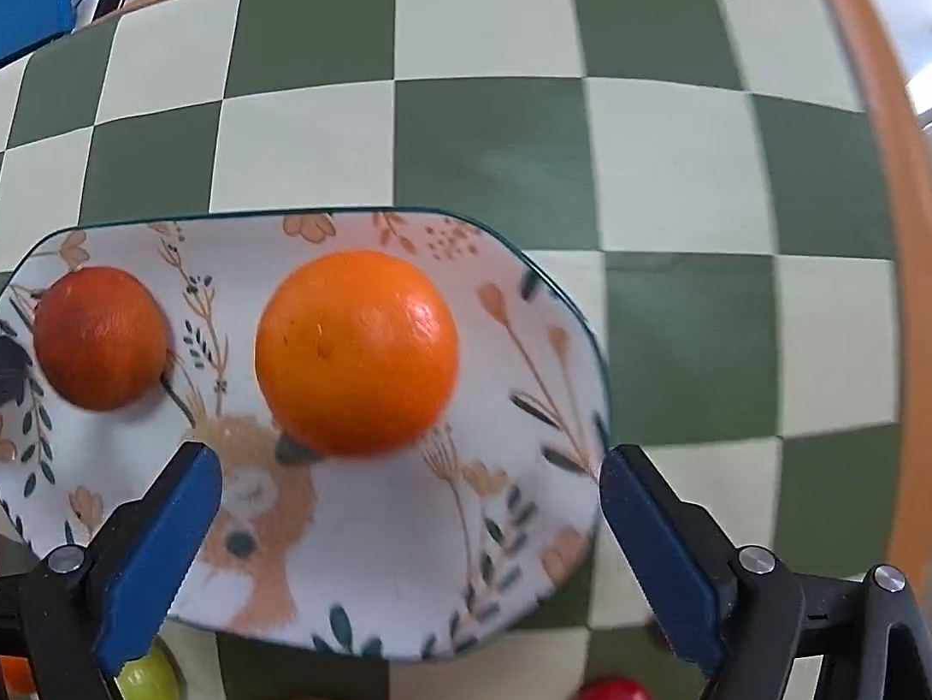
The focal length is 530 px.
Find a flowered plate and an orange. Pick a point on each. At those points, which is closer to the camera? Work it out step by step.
Flowered plate: pixel (419, 552), depth ≈ 17.9 cm
Orange: pixel (357, 343), depth ≈ 14.2 cm
Depths: 14.2 < 17.9
Answer: orange
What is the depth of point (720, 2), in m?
0.194
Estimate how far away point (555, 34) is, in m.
0.203
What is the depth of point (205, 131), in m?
0.220
